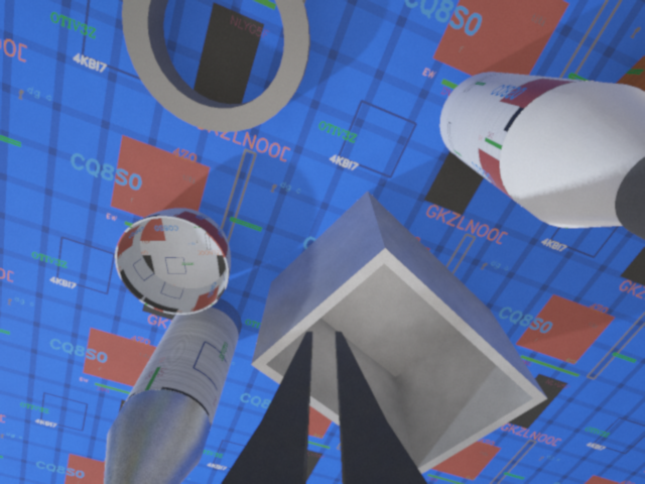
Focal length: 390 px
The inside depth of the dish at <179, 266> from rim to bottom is 2.7cm.
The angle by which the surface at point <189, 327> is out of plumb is 0 degrees.
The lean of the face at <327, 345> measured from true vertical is 0 degrees.
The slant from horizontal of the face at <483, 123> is 90 degrees.
